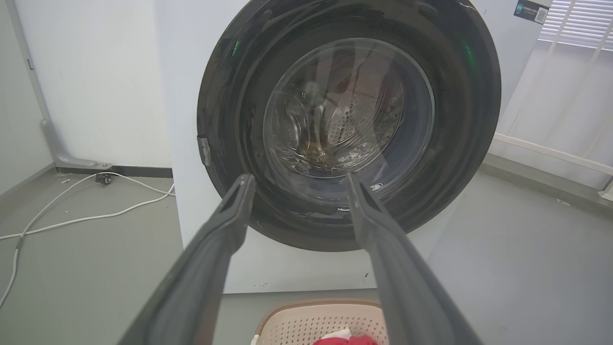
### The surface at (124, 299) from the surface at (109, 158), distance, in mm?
~696 mm

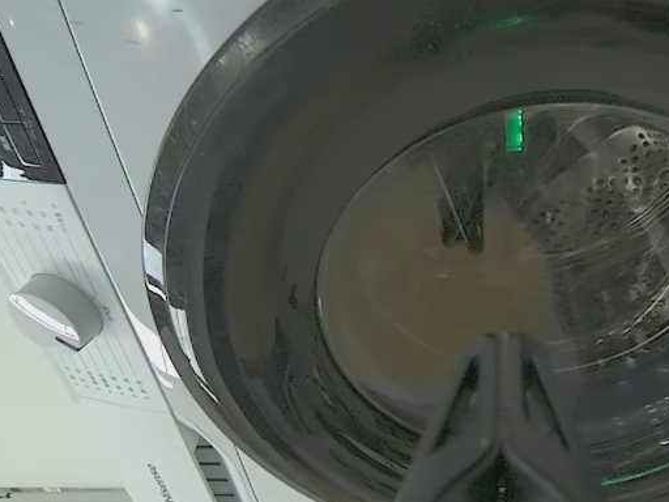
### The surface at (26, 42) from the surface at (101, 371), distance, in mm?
~218 mm

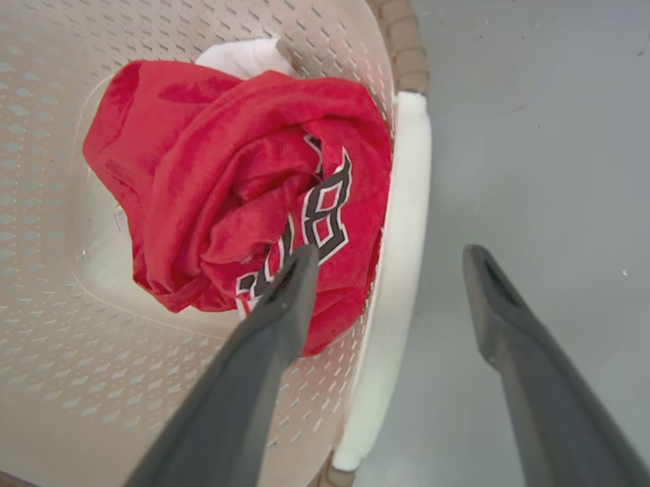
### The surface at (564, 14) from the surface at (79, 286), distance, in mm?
~422 mm

